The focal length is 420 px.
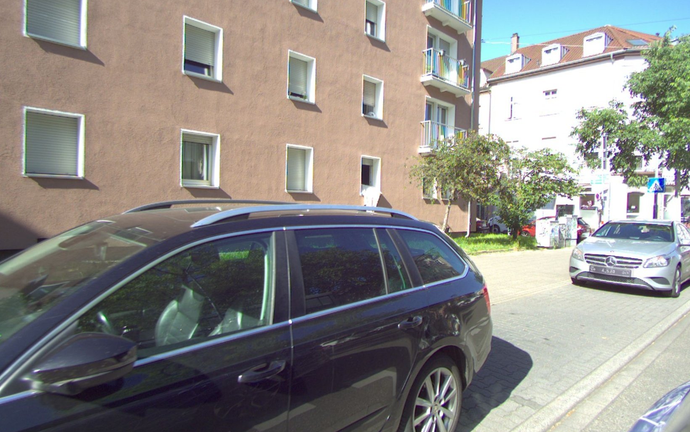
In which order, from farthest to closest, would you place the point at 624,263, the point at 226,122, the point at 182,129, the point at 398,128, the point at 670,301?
the point at 398,128
the point at 226,122
the point at 182,129
the point at 624,263
the point at 670,301

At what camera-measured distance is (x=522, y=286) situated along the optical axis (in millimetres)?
8400

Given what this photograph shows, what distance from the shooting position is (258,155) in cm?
1190

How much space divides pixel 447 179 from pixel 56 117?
12.2 metres

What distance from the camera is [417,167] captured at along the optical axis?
17192 millimetres

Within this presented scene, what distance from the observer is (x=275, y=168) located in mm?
12327

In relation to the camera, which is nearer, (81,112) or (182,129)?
(81,112)

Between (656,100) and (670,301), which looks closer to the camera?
(670,301)

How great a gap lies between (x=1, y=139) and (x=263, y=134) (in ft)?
20.1

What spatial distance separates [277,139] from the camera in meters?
12.4

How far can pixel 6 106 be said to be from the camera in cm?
777

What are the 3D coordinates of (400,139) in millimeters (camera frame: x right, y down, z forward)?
(2134, -2898, 16457)

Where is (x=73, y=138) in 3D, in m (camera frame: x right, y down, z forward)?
(-6.04, -1.65, 8.90)

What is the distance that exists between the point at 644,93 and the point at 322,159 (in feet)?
32.4

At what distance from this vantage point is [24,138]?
8.04m

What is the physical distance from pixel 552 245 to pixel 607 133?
596cm

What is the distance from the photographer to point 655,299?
7715 millimetres

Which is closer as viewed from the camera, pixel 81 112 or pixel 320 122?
pixel 81 112

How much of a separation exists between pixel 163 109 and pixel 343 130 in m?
6.15

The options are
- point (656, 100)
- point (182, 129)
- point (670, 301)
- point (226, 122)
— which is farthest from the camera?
point (656, 100)

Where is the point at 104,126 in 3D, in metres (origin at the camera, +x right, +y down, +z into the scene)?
(-5.41, -1.94, 9.04)

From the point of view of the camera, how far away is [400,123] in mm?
16416

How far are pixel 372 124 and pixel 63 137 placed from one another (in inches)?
385
